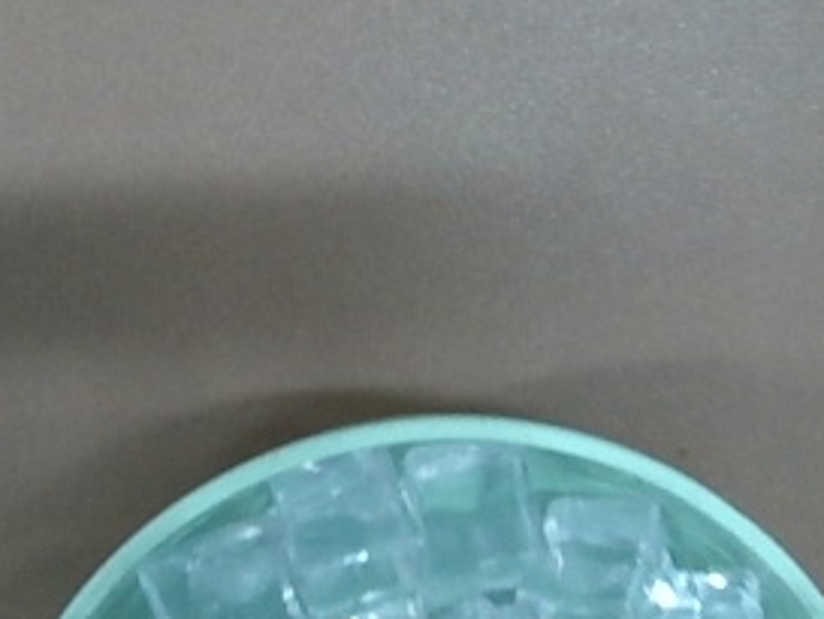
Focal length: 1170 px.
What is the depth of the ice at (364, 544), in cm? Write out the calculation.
Actual size ≈ 2.0 cm
Opposite edges: (289, 563), (418, 531)
Size in the image = √((418 − 289)² + (563 − 531)²) = 133 px
Distance = focal length × actual size / size in the image = 1170 × 2.0 / 133 = 17.6 cm
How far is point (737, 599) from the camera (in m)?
0.17
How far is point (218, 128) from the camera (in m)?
0.21
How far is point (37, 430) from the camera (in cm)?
21.6
